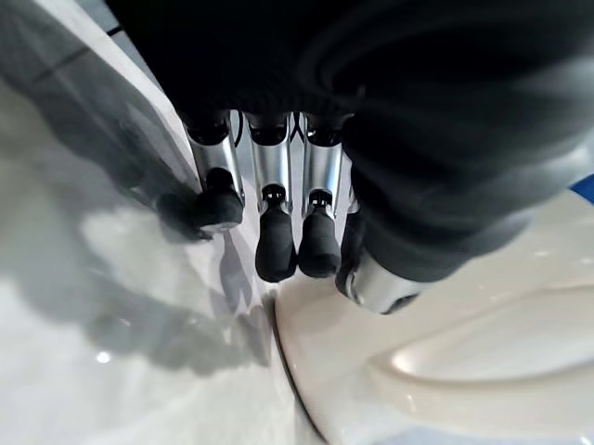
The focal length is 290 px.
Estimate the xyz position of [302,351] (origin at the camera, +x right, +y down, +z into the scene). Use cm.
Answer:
(0.0, 7.7, 19.7)

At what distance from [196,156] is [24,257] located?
0.224ft

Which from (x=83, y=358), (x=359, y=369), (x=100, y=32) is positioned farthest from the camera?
(x=359, y=369)

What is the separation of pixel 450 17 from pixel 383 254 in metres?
0.057

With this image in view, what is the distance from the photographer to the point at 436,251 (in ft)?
0.233

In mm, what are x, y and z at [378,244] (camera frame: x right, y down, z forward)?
(22, 1, 84)

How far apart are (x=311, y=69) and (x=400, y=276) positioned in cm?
6.4

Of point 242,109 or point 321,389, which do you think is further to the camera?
point 321,389

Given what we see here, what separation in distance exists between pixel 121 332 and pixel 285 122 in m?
0.099

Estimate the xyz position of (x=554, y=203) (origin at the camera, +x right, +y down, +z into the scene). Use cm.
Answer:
(16.4, -2.4, 18.6)

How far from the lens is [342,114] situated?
0.097 m

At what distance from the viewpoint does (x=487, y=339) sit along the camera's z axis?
191mm

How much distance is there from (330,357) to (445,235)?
0.154 metres

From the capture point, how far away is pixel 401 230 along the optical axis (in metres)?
0.072

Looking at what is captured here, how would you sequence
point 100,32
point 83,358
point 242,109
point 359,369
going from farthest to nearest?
point 359,369
point 100,32
point 242,109
point 83,358

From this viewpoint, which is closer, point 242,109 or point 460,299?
point 242,109

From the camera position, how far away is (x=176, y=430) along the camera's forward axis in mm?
78

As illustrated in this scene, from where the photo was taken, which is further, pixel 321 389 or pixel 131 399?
pixel 321 389

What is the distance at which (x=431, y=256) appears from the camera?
7.4cm

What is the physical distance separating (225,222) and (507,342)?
199 millimetres

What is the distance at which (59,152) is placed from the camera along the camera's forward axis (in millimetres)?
101

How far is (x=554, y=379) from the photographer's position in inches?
7.47

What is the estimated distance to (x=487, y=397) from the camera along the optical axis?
19.8 cm
